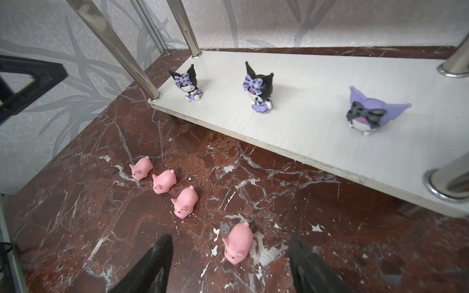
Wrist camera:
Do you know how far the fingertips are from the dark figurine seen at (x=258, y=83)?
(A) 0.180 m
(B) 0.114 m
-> A
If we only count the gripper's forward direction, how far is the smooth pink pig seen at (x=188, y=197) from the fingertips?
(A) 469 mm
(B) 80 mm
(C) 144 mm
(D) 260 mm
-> C
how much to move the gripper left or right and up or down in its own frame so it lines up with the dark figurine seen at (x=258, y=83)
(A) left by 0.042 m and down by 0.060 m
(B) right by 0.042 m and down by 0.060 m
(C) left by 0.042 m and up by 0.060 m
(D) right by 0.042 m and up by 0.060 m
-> D
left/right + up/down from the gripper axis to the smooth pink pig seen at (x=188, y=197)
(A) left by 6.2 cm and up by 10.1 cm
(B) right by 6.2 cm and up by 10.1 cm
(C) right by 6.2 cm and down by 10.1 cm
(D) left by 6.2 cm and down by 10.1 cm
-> D
